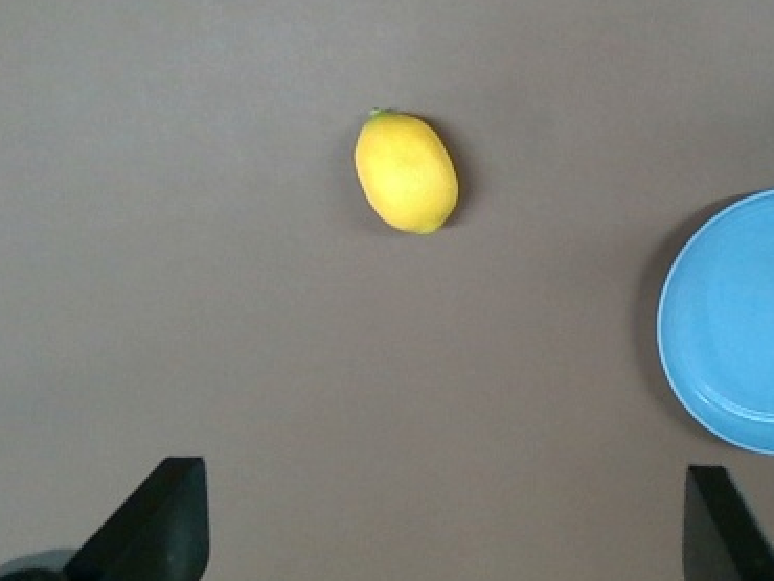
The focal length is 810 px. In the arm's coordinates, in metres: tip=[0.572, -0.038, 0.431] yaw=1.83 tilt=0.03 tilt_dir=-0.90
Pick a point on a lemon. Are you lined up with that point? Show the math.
Lemon: pixel (404, 170)
Going straight down, the gripper lands at: (503, 224)
Gap right in the picture: about -0.063 m
Gap up in the picture: about 0.045 m
Picture right, in the arm's axes = (cos(yaw), sin(yaw)) = (cos(1.83), sin(1.83)) = (-0.256, 0.967)
Picture up, in the arm's axes = (-sin(yaw), cos(yaw)) = (-0.967, -0.256)
Move = gap right * picture right + gap up * picture up = -0.063 * (-0.256, 0.967) + 0.045 * (-0.967, -0.256) = (-0.027, -0.072) m
Target = tip + move = (0.572, -0.038) + (-0.027, -0.072) = (0.545, -0.110) m
Length of the move = sqrt((-0.027)^2 + (-0.072)^2) = 0.077 m
Lined up (within 0.02 m)? 0.077 >= 0.02, so no
